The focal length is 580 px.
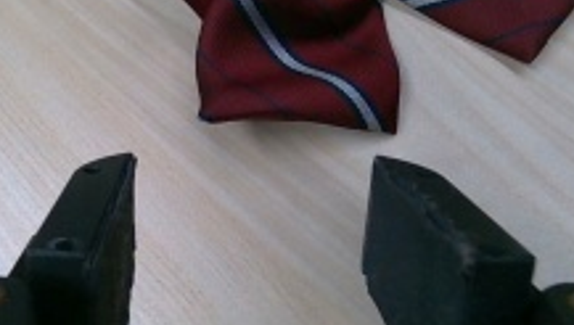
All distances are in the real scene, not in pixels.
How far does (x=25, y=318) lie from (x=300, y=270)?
0.390ft

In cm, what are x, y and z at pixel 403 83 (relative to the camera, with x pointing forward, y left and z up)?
(18.7, -3.5, 2.5)

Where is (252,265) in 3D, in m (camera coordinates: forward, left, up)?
(0.175, 0.011, -0.031)

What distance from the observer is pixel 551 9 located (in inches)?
7.17

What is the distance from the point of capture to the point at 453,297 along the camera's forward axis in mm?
76

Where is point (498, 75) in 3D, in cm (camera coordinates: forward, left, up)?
(18.6, -6.3, 2.7)

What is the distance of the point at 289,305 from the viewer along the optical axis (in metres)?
0.17

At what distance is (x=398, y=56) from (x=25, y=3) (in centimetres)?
13.7

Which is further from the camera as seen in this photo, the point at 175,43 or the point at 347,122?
the point at 175,43

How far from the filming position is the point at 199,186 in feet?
0.60

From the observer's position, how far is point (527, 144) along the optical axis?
0.590ft

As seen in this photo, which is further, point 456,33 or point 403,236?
point 456,33

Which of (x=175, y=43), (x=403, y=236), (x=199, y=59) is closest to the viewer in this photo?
(x=403, y=236)

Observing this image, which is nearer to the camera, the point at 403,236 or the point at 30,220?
the point at 403,236

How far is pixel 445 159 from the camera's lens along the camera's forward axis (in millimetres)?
180

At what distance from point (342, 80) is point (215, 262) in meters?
0.07

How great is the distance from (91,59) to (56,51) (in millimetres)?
14

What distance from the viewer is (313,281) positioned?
17.3 cm

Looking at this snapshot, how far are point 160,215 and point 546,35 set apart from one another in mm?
128

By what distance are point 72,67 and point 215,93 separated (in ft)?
0.21

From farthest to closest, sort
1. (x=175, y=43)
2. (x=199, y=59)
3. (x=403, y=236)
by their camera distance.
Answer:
(x=175, y=43) > (x=199, y=59) > (x=403, y=236)

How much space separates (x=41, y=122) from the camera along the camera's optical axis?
0.19 metres

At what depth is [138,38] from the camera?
0.650ft
